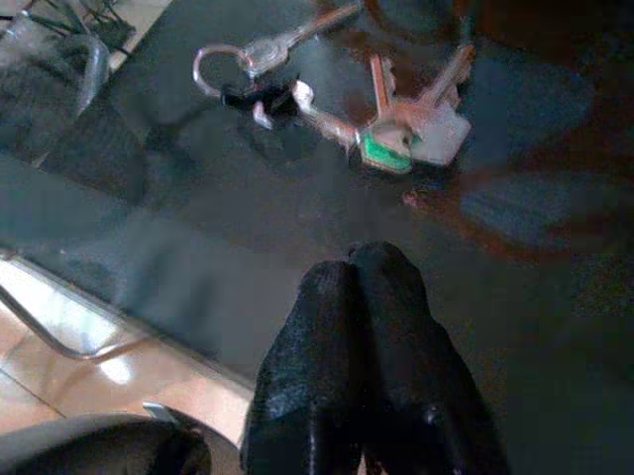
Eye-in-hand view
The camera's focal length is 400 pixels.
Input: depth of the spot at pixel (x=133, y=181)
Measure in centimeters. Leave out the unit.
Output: 16.2
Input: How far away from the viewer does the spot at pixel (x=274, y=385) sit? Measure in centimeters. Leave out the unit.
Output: 6.1
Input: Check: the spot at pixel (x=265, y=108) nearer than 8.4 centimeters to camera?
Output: no
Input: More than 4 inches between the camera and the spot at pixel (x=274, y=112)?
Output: yes
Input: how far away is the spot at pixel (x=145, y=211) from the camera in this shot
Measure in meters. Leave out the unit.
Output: 0.154
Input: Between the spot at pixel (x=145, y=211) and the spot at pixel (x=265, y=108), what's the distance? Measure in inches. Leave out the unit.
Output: 2.4
